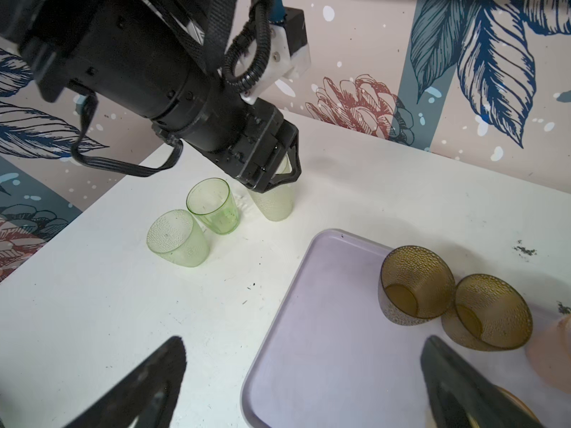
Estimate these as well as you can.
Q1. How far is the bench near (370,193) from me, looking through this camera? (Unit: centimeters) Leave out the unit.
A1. 44.6

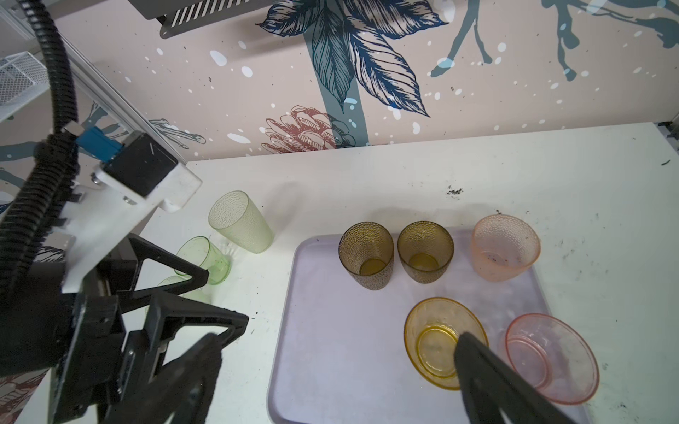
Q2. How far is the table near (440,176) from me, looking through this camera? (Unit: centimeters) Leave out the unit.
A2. 48.3

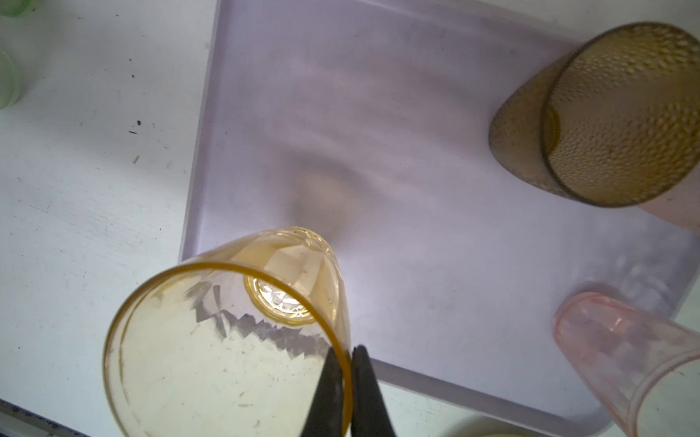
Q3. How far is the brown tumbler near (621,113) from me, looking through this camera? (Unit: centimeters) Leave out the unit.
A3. 14.6

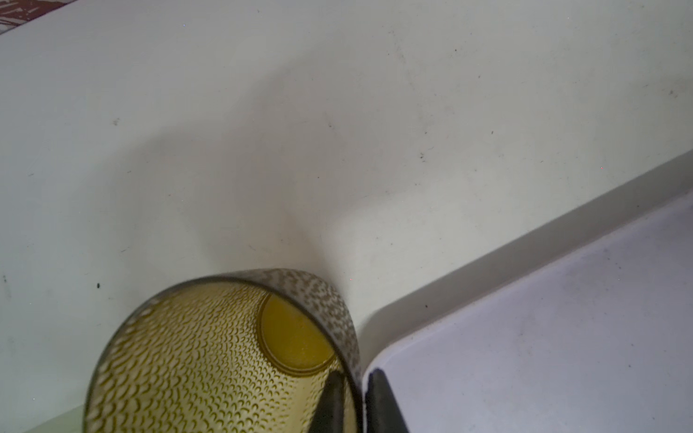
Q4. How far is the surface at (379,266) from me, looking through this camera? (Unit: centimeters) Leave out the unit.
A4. 17.8

